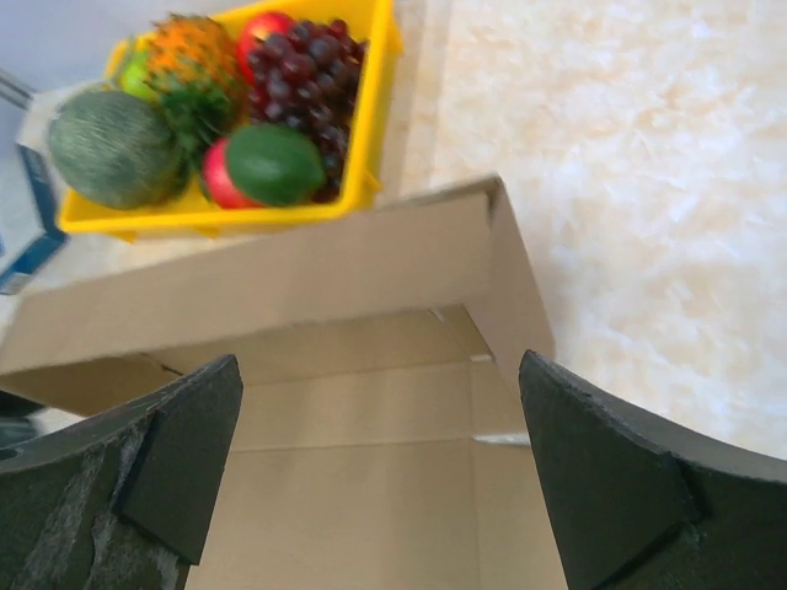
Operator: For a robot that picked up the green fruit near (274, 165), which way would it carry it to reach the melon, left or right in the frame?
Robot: Left
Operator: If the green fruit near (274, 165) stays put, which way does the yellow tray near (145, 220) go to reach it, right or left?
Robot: Right
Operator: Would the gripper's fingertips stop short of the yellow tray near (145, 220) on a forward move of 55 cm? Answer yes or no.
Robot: No
